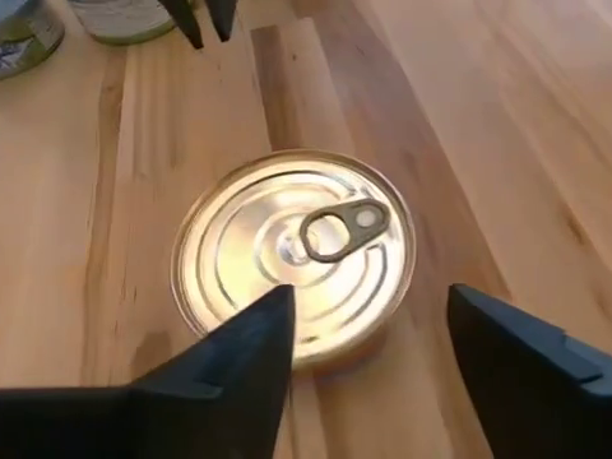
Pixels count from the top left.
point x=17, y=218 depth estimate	23.0cm
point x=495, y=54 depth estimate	24.3cm
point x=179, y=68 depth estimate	28.1cm
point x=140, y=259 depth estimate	20.4cm
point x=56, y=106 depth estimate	27.8cm
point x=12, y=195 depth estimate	24.0cm
